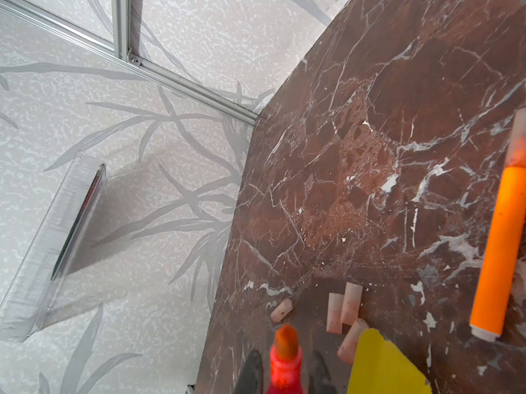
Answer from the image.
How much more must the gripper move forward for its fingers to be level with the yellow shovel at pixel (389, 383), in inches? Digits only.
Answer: 2.5
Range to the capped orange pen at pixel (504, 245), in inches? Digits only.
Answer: 6.6
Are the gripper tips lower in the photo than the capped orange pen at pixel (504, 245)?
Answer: yes
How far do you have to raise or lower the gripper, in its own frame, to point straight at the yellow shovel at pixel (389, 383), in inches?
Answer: down: 4.4
